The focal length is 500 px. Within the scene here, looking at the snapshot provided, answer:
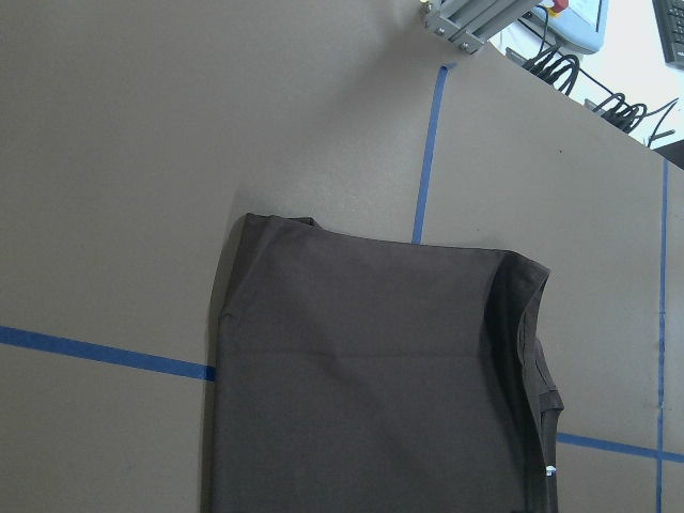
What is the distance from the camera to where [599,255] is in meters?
0.601

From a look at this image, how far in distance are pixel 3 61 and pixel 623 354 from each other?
667 mm

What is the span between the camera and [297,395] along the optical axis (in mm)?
385

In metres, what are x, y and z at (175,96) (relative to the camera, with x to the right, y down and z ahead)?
(-0.126, -0.123, 0.376)

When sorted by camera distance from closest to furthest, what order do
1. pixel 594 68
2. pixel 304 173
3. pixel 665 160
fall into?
pixel 304 173
pixel 665 160
pixel 594 68

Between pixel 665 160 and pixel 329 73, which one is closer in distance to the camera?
pixel 329 73

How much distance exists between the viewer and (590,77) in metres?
0.755

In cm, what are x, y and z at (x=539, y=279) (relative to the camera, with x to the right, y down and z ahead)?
(21.3, 2.2, 54.0)

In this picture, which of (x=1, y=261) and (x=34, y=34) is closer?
(x=1, y=261)

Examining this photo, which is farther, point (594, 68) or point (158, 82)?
point (594, 68)

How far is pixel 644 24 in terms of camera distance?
877 mm

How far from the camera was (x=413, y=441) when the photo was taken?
0.430 metres

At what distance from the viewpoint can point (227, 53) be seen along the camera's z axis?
1.316 feet

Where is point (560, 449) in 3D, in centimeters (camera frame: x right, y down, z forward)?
(22.7, 19.8, 51.8)

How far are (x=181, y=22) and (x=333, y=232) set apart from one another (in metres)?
0.204

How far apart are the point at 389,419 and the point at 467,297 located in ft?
0.469

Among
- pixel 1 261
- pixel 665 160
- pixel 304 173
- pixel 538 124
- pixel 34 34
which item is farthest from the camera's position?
pixel 665 160

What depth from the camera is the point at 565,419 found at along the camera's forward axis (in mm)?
529

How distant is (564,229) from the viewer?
576 millimetres

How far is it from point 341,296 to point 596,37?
666mm

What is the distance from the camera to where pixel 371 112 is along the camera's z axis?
464mm

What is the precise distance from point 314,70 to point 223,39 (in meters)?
0.082

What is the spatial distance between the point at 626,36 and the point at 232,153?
0.784 metres
